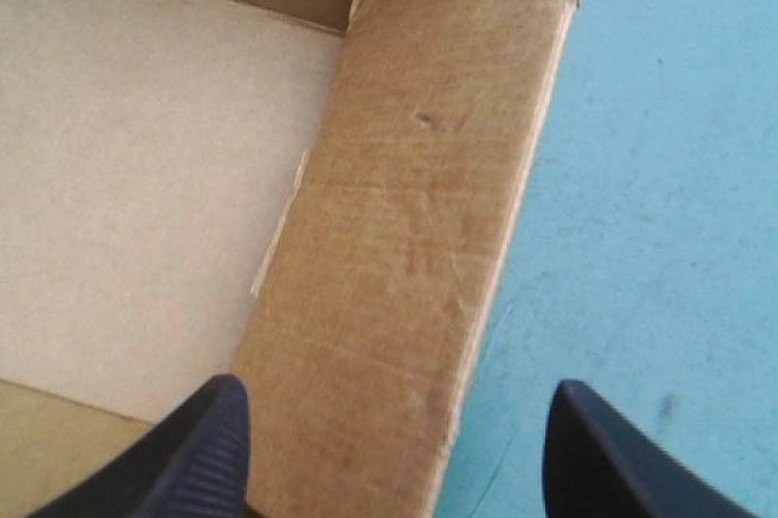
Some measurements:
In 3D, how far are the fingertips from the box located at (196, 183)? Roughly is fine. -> I estimate 8 in.
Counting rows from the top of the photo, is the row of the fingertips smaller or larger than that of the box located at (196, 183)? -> The row number is larger for the fingertips.
